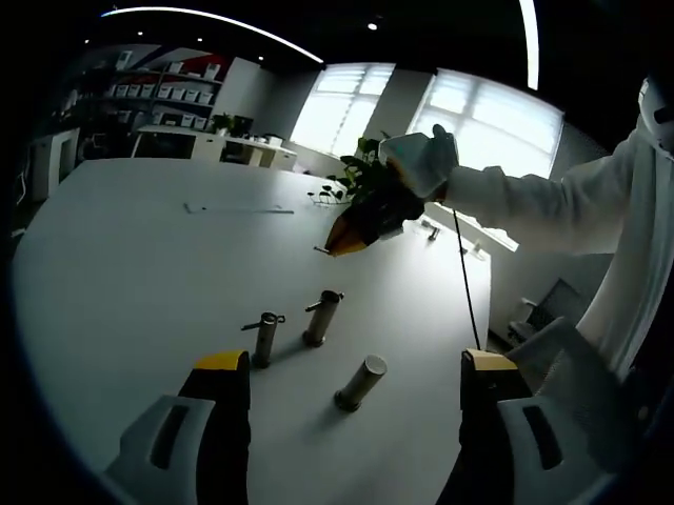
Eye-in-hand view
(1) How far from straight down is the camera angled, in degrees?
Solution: 67
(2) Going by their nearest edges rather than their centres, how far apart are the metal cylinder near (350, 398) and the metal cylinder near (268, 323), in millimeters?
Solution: 68
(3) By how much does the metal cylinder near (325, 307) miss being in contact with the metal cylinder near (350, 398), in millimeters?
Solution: 60
